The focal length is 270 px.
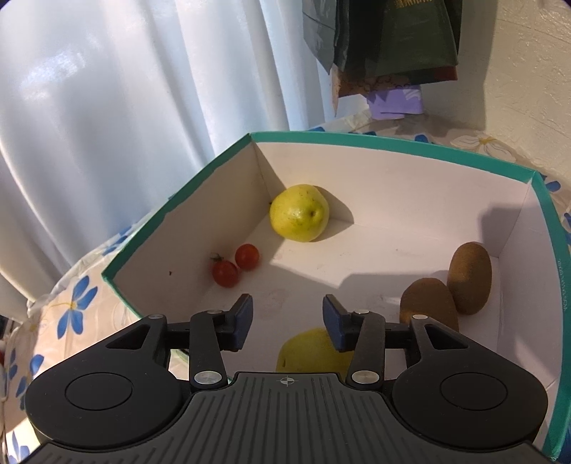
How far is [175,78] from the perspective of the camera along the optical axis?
35.3 centimetres

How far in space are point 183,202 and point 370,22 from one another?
0.916 ft

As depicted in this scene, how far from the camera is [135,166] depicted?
0.40 metres

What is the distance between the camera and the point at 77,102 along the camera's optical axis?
0.906ft

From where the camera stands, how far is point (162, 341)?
0.259 feet

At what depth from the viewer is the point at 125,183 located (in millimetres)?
404

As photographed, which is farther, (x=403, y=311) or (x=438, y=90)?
(x=438, y=90)

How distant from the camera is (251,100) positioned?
0.43 metres

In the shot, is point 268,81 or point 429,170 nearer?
point 429,170

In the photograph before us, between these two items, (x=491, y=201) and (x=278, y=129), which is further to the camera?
(x=278, y=129)

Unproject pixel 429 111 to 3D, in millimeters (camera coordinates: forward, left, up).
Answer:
(463, -303, 262)

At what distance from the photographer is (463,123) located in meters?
0.40

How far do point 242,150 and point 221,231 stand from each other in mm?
88

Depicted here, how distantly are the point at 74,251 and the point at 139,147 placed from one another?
23.1cm

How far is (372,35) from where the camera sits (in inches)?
9.17

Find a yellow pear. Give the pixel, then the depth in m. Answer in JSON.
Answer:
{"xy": [299, 212], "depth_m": 0.256}

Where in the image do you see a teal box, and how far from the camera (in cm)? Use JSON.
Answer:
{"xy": [393, 144], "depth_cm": 20.8}

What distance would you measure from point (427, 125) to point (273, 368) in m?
0.48

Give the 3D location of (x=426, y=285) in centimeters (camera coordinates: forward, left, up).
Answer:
(18.5, -10.9, -3.8)
